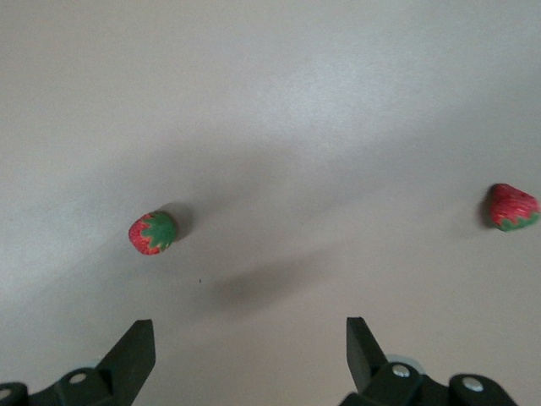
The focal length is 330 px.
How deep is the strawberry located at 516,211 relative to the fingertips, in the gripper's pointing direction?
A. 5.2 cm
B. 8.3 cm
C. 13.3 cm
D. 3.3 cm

B

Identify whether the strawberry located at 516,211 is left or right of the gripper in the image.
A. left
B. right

B

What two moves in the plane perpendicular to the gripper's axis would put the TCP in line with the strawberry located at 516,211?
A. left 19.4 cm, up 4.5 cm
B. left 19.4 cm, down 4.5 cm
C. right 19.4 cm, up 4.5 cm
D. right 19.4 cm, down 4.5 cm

C

